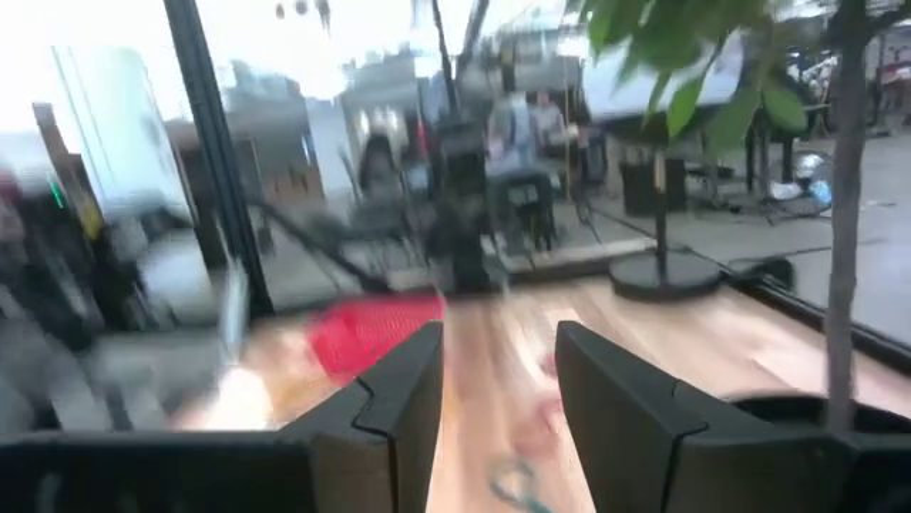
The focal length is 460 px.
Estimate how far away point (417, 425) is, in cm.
7.4
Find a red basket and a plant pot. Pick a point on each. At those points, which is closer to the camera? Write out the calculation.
Red basket: pixel (365, 315), depth ~ 63.5 cm
Plant pot: pixel (786, 411), depth ~ 26.2 cm
Compare the depths: 26.2 < 63.5
Answer: plant pot
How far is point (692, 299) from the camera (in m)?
0.633
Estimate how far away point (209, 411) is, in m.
0.524
